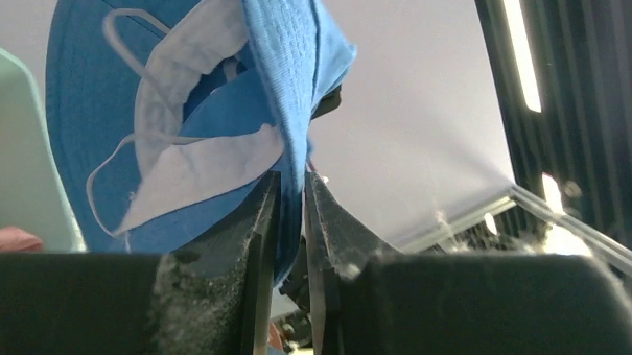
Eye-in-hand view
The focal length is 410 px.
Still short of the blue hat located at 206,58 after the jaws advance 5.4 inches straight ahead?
No.
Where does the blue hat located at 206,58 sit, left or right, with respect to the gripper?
left
